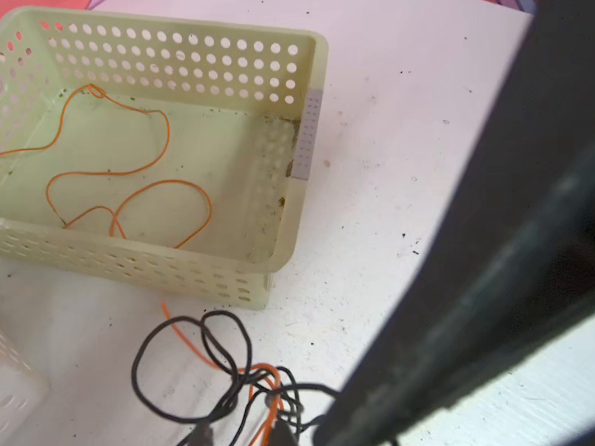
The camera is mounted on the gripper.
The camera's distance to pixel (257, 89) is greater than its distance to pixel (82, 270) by 8.8 cm.
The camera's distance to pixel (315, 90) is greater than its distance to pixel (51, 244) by 4.7 cm.
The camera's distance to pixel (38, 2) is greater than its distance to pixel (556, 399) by 16.7 cm.
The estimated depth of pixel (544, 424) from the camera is 25.9 cm.
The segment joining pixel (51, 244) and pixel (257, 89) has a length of 22.3 cm.
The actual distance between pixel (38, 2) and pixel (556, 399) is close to 64.1 cm.
